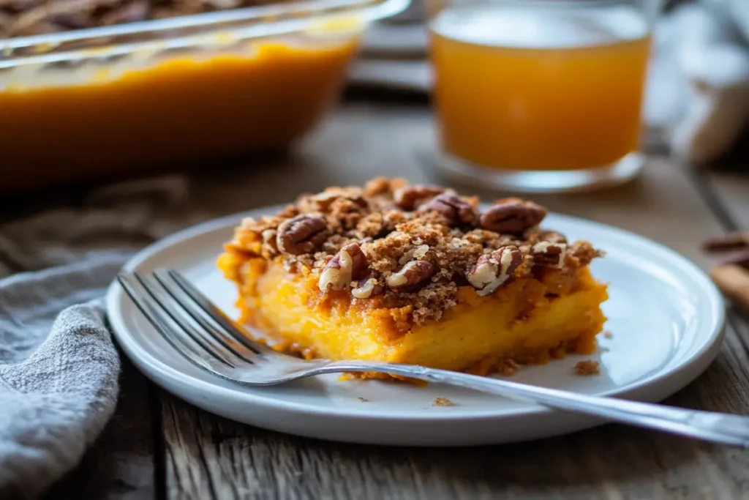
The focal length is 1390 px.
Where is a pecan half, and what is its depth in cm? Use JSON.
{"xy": [512, 217], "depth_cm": 47.7}
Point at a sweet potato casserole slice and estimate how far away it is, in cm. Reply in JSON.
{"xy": [416, 280], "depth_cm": 43.8}
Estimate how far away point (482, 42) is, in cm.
63.0
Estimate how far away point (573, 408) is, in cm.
39.2
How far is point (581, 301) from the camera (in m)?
0.462
